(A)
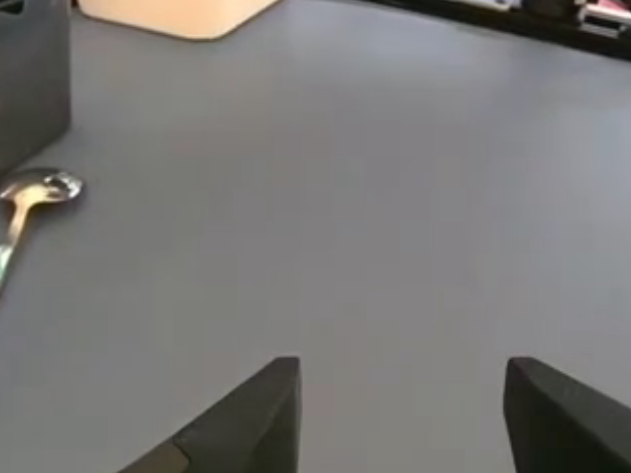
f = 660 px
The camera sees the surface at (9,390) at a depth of 22.4cm.
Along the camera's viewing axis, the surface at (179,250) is 29.6cm out.
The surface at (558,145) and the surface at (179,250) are 25.9cm apart.
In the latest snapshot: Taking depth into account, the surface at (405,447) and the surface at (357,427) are 1.7cm apart.
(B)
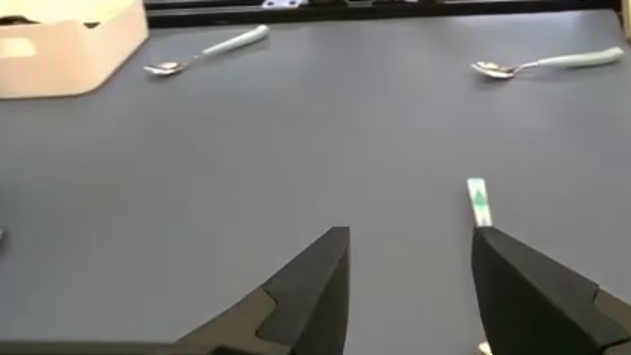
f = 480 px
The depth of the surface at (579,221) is 30.0cm.
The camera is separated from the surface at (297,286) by 7.6cm.
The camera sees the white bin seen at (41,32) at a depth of 48.7cm.
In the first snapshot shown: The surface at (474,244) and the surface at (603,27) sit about 36.0cm from each other.
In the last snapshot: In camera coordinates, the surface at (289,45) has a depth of 57.8cm.
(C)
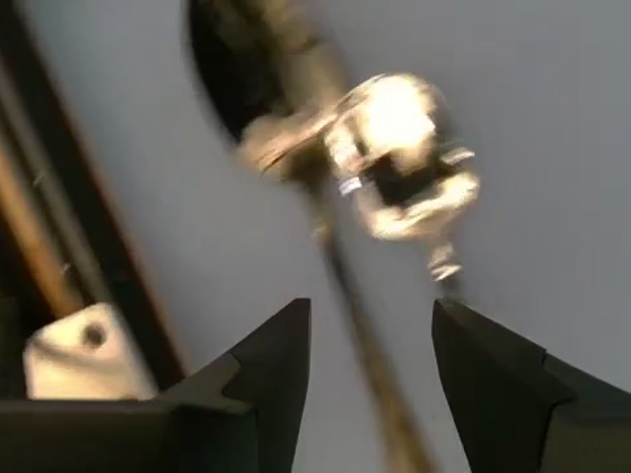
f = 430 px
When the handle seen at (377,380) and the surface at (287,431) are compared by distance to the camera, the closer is the surface at (287,431).
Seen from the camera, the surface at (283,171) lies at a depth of 13.0cm.
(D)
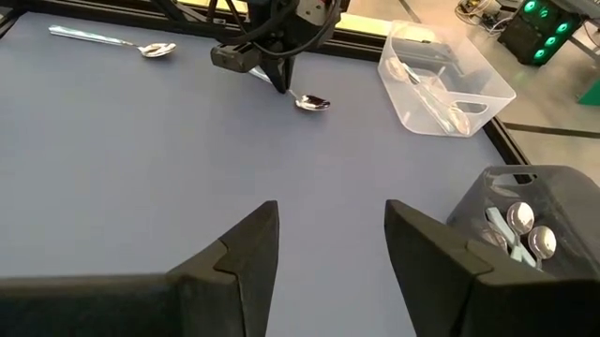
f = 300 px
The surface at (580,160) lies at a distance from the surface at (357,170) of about 235.8cm.
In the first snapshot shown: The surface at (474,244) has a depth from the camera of 32.3cm.
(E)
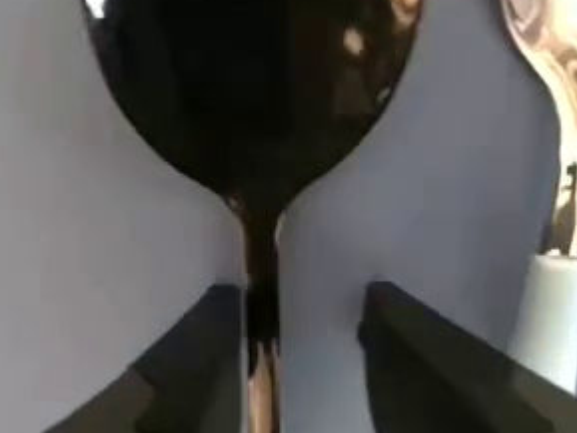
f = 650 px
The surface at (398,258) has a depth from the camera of 11.5cm.
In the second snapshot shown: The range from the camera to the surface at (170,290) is 29.9cm.
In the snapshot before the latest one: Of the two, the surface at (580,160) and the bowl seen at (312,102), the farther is the surface at (580,160).
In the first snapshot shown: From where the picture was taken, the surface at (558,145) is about 42.1cm away.
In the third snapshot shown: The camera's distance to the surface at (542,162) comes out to 11.6cm.
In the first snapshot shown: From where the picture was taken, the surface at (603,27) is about 57.5cm away.
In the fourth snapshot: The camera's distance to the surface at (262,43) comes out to 36.8cm.
